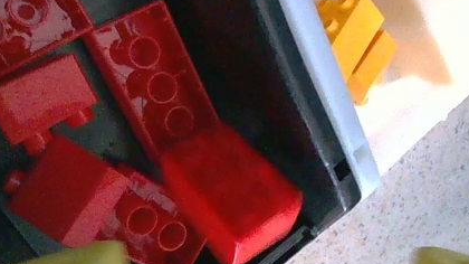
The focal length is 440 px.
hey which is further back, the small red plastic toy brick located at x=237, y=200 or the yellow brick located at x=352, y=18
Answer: yellow brick
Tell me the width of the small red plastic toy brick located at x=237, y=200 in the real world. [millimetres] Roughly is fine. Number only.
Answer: 37
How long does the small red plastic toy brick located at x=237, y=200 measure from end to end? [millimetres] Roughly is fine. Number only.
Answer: 54
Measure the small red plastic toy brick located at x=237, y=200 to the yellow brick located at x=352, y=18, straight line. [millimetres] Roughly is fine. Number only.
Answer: 110
